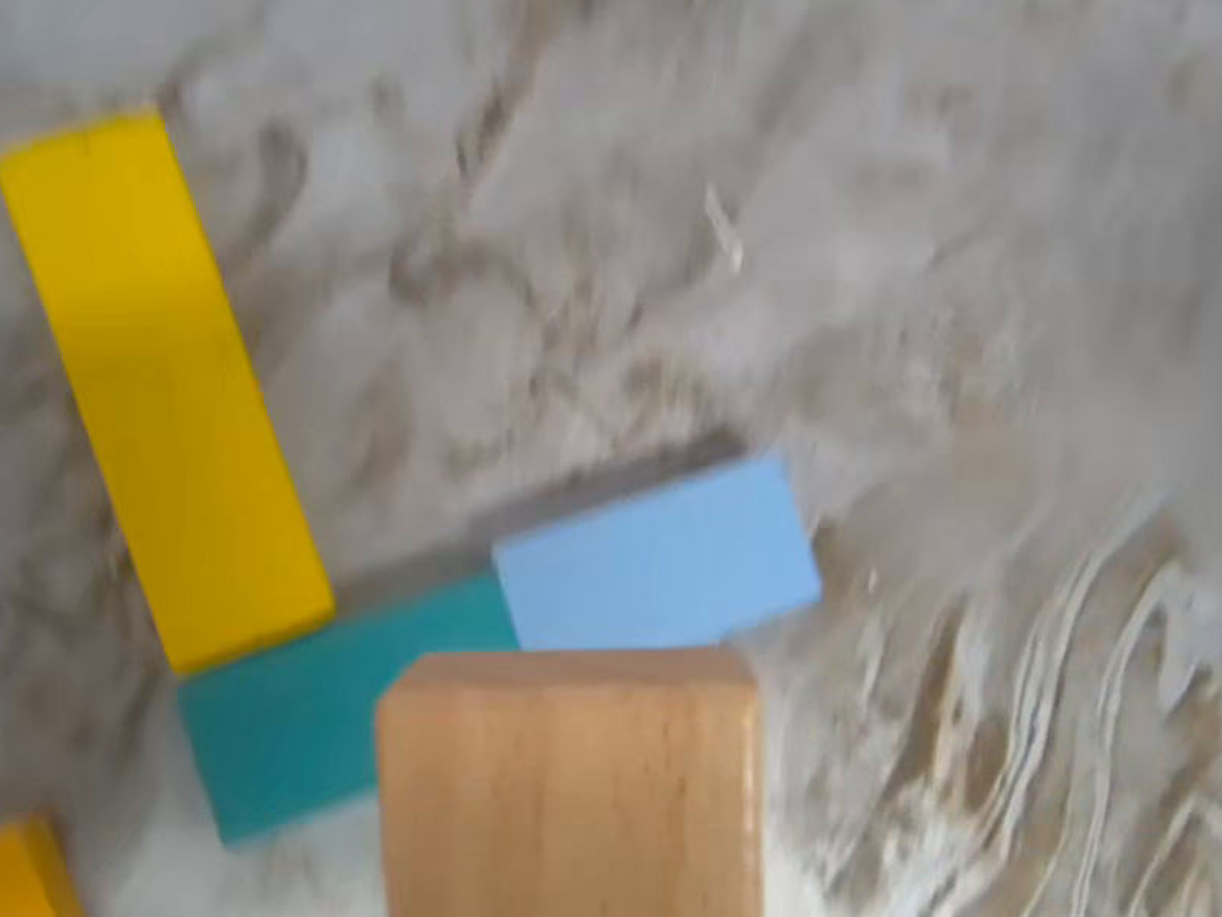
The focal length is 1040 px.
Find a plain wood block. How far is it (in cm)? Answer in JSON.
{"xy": [573, 774], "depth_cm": 7.7}
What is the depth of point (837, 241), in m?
0.224
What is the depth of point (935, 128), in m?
0.230
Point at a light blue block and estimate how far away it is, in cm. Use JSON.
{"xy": [685, 561], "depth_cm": 19.8}
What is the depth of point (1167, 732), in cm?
23.3
